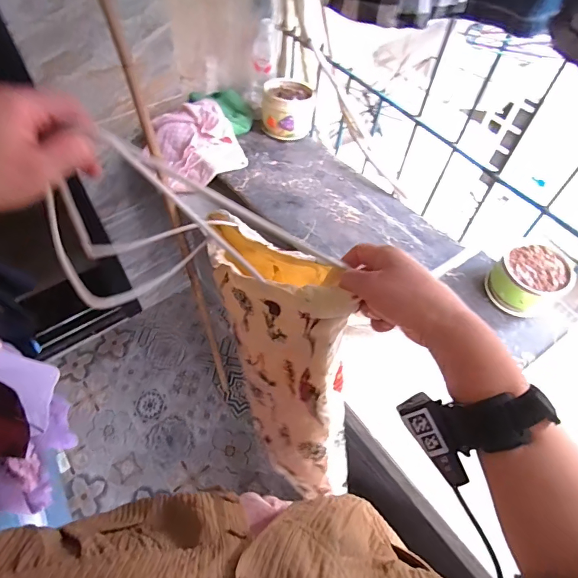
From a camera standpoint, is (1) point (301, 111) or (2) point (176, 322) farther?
(2) point (176, 322)

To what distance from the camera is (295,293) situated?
37.9 cm

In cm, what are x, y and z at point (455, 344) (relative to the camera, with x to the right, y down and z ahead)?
(12.5, 4.2, 31.1)

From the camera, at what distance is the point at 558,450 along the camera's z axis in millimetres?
273

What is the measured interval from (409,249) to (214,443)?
0.910m

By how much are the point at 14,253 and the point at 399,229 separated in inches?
49.30

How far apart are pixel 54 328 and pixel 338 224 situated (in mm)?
1164

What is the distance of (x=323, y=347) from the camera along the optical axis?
1.290 feet

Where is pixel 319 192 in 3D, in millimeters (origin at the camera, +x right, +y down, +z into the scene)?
(74, -233, 1003)

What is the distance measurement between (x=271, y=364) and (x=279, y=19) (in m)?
0.972

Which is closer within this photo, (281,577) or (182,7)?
(281,577)

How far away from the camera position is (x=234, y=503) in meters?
0.405

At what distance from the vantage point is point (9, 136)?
27.3 centimetres

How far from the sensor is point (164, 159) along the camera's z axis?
1.042 metres

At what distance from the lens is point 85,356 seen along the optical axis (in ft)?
4.956

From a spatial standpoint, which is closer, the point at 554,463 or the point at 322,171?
the point at 554,463

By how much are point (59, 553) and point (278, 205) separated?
756 mm

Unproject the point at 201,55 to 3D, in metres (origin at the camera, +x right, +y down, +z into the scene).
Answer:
(-0.228, -0.610, 1.081)

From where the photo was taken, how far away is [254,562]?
267 mm

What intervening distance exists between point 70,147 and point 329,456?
412 millimetres

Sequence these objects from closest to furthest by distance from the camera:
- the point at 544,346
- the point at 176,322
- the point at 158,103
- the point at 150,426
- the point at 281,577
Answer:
the point at 281,577, the point at 544,346, the point at 158,103, the point at 150,426, the point at 176,322

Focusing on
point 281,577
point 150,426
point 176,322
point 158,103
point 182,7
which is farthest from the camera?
point 176,322

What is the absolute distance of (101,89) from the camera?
38.03 inches
